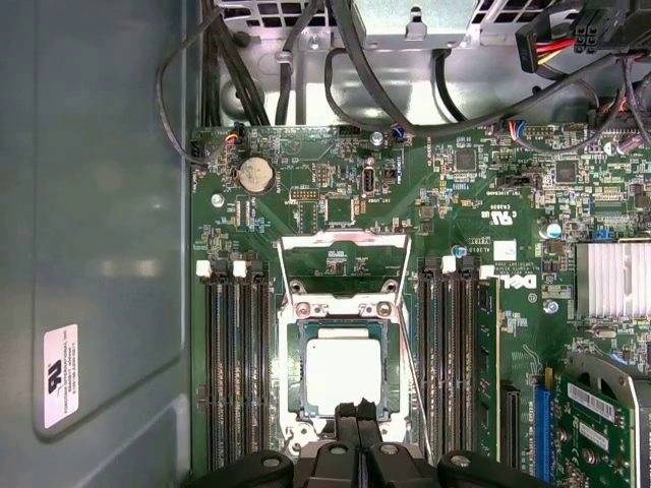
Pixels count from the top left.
The distance between the lens and point (177, 374) is 0.22 metres.
From where the picture was taken, point (419, 307) is about 0.23 metres away.
The photo places point (291, 442) at a depth of 0.23 metres.
Between point (112, 234) and the cpu at (344, 372), the nearer to the camera turns out to be point (112, 234).
Point (316, 344) has a depth from the camera of 0.23 metres.
